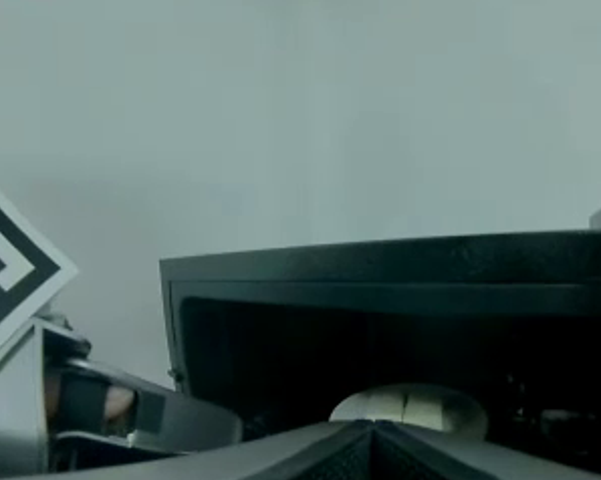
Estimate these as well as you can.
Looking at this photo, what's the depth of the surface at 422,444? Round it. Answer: approx. 7 cm
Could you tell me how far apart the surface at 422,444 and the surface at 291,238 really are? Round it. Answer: approx. 76 cm
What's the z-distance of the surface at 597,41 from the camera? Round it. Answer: approx. 35 cm
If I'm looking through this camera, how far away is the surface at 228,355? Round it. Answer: approx. 28 cm
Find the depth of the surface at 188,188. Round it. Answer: approx. 70 cm
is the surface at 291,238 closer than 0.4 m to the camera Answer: no
